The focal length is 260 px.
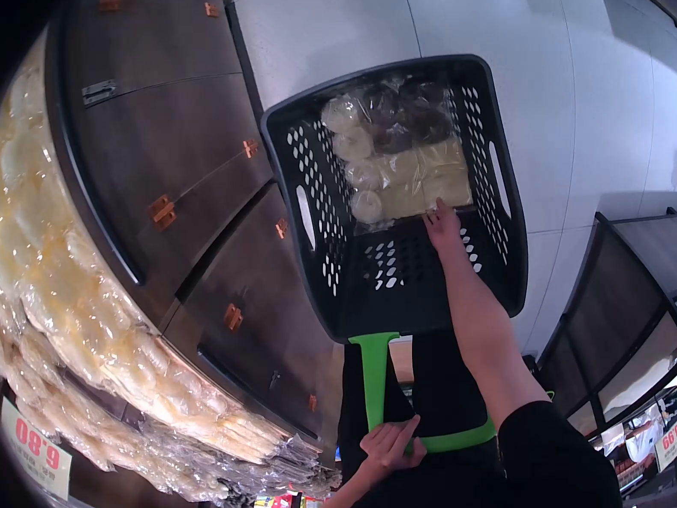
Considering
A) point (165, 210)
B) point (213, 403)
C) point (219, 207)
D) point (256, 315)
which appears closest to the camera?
point (165, 210)

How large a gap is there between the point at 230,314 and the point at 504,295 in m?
0.58

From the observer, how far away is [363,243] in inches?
26.75

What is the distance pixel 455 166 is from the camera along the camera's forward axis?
1.797 feet

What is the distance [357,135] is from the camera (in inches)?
24.02

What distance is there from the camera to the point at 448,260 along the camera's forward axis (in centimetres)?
47.3

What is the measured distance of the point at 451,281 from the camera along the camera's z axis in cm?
43.1

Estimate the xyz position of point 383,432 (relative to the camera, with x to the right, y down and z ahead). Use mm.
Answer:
(61, 273, 333)

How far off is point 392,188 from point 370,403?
497 mm

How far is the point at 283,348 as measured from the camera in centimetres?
78.6

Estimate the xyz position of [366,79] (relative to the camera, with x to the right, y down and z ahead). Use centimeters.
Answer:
(5.3, -41.8, 53.1)

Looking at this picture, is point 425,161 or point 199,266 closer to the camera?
point 199,266

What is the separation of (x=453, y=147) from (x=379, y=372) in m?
0.51

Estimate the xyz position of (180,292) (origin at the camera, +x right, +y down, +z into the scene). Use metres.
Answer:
(-0.296, 0.066, 0.422)

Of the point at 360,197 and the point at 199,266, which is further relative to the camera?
the point at 360,197

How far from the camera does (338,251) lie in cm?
61.1

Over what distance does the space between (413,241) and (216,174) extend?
0.51 m

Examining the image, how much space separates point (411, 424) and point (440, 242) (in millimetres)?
352

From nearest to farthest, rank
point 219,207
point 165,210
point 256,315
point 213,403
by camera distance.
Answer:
point 165,210 → point 213,403 → point 219,207 → point 256,315

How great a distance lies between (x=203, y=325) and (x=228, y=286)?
0.445 ft

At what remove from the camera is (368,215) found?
707mm

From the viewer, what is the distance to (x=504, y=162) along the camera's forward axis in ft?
1.09

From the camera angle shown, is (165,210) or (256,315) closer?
(165,210)
